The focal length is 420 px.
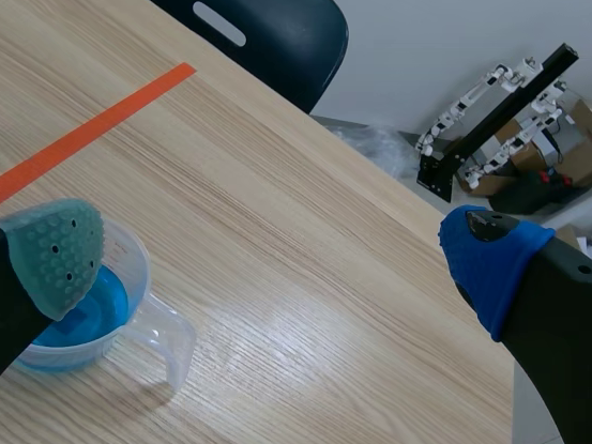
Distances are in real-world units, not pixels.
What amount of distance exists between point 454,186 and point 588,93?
0.799m

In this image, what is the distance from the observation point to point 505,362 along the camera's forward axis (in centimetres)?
49.2

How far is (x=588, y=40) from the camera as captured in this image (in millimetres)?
1614

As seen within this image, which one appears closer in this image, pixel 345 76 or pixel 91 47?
pixel 91 47

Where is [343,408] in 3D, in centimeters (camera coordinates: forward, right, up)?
(37.5, 4.2, -16.6)

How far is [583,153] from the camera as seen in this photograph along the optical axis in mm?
1958

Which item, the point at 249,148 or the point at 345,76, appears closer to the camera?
the point at 249,148

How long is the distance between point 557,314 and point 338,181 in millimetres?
451

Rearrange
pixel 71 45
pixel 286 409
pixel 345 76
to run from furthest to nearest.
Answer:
pixel 345 76 → pixel 71 45 → pixel 286 409

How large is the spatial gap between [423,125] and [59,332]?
5.917 ft

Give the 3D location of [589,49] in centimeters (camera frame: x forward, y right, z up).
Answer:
(166.7, 123.0, 72.3)

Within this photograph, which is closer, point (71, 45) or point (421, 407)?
point (421, 407)

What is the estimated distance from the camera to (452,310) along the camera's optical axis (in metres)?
0.497

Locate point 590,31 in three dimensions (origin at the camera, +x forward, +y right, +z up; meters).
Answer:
(1.575, 1.169, 0.757)

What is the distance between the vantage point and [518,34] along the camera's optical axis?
1.506 meters

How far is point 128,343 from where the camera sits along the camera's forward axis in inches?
12.85

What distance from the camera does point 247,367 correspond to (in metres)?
0.357

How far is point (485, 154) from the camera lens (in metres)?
1.843

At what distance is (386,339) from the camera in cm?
43.4

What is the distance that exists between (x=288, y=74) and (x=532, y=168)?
1717mm

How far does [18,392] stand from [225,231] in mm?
203

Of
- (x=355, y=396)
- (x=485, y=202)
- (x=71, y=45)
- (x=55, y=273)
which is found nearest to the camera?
(x=55, y=273)

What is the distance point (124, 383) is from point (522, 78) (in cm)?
167.4
